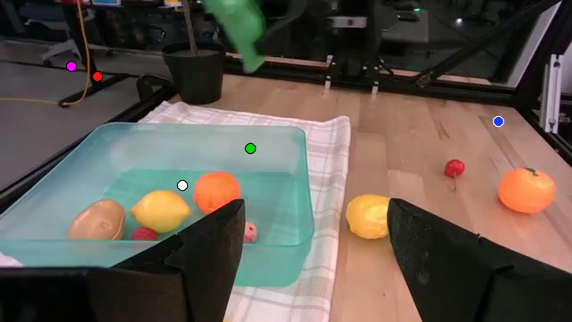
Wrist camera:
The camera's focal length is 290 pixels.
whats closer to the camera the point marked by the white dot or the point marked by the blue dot point marked by the white dot
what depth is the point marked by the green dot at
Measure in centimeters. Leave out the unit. 38.5
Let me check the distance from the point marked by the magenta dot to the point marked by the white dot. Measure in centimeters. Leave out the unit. 349.9
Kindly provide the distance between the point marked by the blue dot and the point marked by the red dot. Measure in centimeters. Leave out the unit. 292.4
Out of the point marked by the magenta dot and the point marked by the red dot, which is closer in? point marked by the red dot
